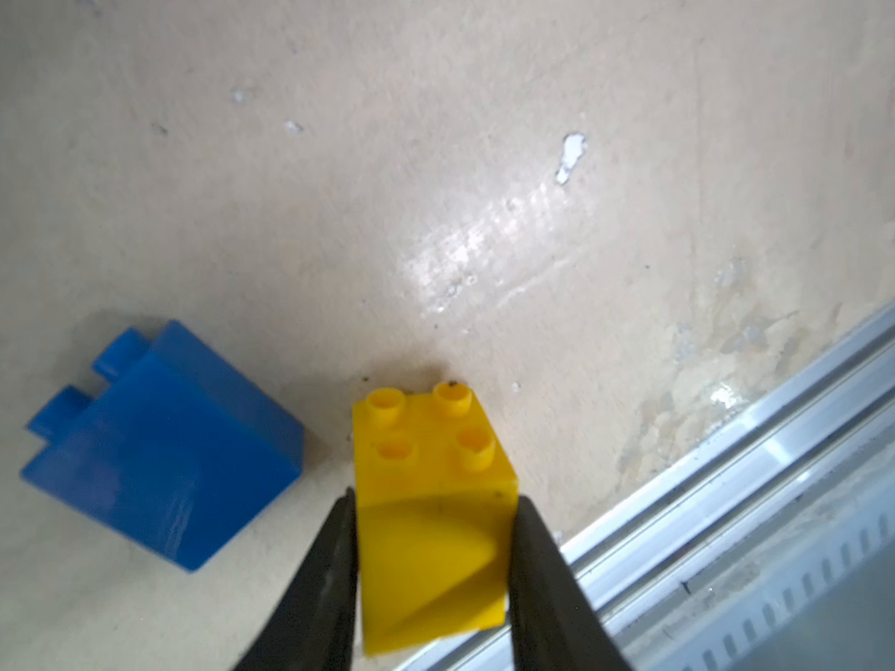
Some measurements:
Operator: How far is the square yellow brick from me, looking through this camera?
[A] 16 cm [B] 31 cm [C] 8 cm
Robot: [C] 8 cm
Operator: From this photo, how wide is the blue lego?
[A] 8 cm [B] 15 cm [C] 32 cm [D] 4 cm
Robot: [D] 4 cm
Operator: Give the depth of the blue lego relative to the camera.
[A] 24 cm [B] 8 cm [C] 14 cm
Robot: [B] 8 cm
